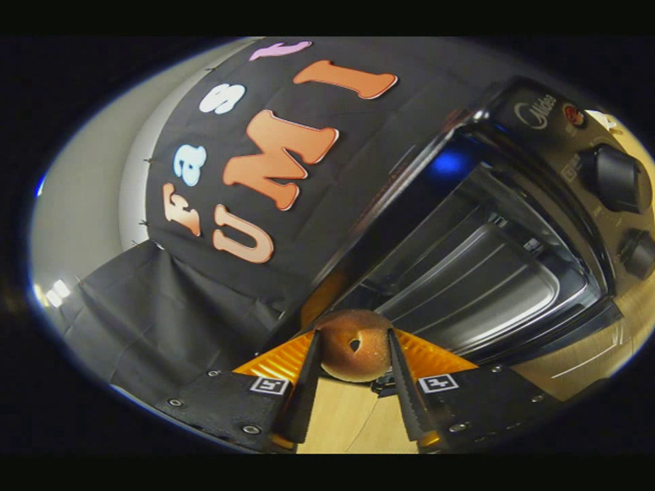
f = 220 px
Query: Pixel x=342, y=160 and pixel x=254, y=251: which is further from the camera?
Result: Pixel x=254, y=251, I'd say.
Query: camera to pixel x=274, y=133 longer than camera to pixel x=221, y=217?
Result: no
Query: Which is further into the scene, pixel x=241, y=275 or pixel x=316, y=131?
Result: That's pixel x=241, y=275.
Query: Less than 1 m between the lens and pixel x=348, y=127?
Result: yes
